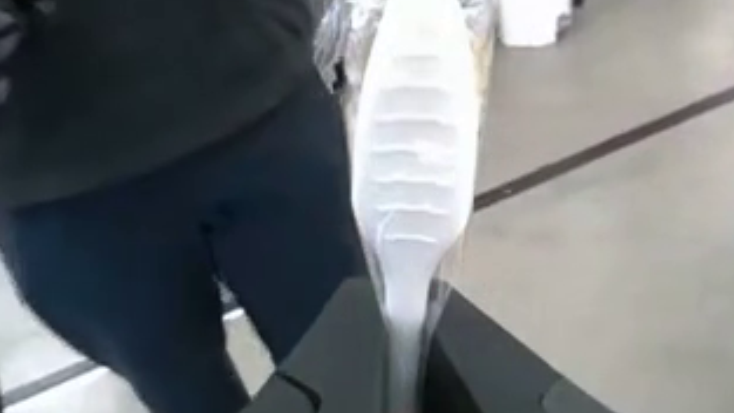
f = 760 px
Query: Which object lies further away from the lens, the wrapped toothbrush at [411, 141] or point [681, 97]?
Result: point [681, 97]
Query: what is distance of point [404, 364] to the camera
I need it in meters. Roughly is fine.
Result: about 0.09 m
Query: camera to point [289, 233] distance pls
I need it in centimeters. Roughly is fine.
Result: about 79 cm
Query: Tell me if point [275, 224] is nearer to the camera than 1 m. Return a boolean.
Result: true
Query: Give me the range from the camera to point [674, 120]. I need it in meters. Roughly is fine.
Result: about 2.63 m
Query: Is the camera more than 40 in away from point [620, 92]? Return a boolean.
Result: true
